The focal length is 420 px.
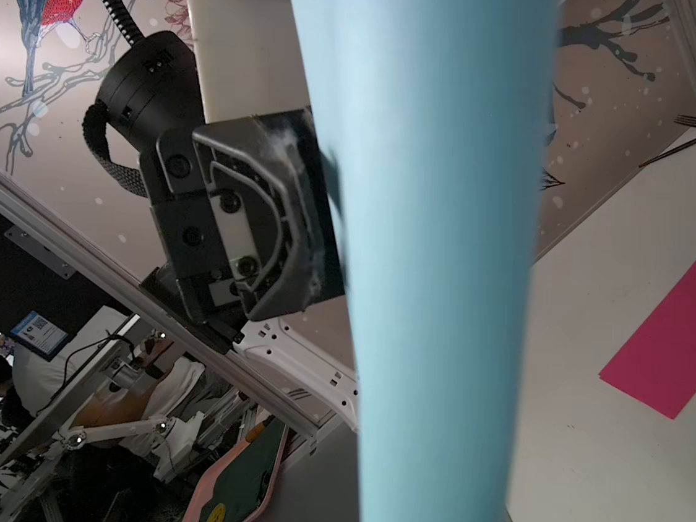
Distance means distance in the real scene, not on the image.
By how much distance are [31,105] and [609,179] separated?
968 millimetres

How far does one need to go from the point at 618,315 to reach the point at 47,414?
40.60 inches

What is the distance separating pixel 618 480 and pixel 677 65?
72.9 centimetres

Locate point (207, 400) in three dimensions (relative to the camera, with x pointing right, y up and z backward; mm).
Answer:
(-455, -443, -1466)

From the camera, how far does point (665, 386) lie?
1.340ft

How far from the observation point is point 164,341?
0.950 m

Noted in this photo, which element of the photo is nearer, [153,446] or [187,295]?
[187,295]

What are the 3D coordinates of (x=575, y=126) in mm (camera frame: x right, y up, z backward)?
(431, 236, -745)

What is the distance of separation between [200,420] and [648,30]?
150.2 centimetres

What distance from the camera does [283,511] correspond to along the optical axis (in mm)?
769

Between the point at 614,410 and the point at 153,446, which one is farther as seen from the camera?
the point at 153,446

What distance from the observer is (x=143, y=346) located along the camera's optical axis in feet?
3.129

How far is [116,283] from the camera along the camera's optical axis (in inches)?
29.73

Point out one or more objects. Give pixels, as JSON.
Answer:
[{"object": "paper", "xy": [430, 252]}]

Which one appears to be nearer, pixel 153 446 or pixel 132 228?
pixel 132 228

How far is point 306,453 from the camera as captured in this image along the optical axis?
84.8 cm

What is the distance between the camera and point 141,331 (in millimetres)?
930

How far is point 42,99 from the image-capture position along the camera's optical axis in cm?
69.3
